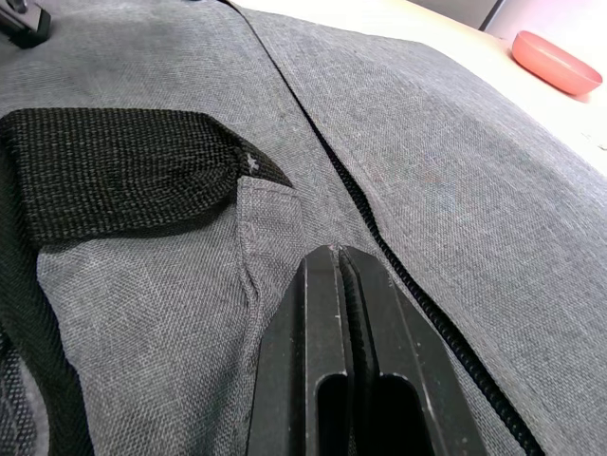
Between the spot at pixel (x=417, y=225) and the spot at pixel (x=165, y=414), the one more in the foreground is the spot at pixel (x=165, y=414).
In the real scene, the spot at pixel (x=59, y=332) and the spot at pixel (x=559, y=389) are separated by 11.5 cm, point to point.
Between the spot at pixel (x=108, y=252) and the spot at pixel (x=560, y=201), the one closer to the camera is the spot at pixel (x=108, y=252).
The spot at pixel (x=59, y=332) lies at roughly 7.8 cm from the camera.
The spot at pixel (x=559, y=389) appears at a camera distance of 8.9 cm.
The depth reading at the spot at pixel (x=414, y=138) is 14.5 cm.
